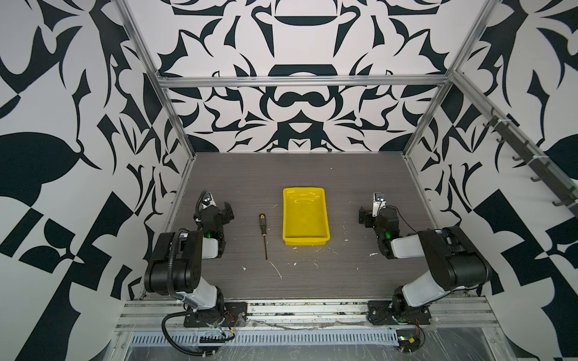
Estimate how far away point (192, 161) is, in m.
1.253
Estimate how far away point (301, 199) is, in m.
1.047
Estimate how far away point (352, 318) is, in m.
0.747
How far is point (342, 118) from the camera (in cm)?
112.5
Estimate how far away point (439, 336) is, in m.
0.713
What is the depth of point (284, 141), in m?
1.225
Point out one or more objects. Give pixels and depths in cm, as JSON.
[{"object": "yellow plastic bin", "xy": [305, 220], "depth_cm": 97.1}]
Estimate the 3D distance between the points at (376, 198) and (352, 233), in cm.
19.7
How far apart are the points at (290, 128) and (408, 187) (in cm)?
66.3
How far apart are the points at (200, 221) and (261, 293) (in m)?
0.334
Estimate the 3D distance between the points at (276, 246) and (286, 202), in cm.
17.9
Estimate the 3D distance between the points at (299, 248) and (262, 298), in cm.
22.2
